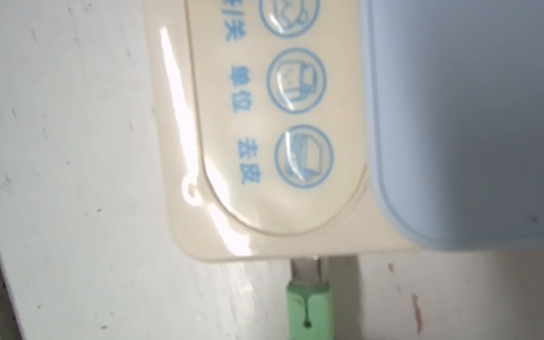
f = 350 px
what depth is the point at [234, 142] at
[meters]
0.076 m.
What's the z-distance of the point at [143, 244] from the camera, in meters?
0.106 m.
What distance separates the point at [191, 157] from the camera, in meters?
0.078 m.
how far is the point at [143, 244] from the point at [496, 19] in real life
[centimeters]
10.1 cm.
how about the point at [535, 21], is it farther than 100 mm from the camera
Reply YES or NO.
NO.
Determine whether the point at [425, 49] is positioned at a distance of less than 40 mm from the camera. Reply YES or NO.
NO.
